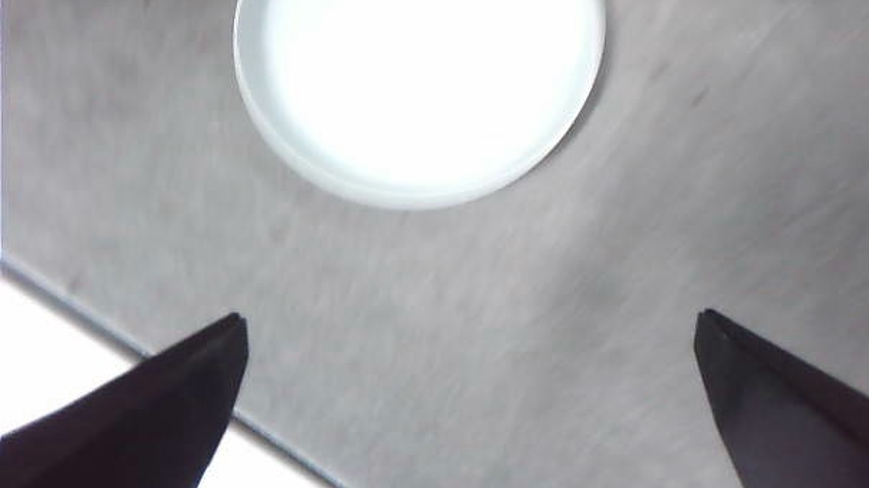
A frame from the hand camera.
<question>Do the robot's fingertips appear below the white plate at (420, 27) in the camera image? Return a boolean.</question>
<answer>True</answer>
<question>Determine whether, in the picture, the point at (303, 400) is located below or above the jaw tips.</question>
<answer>Below</answer>
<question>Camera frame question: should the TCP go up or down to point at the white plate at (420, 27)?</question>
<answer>up</answer>
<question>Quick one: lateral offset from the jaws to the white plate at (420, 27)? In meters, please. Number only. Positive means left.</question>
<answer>0.027</answer>
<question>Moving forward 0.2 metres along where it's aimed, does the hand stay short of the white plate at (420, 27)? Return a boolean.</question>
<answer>True</answer>
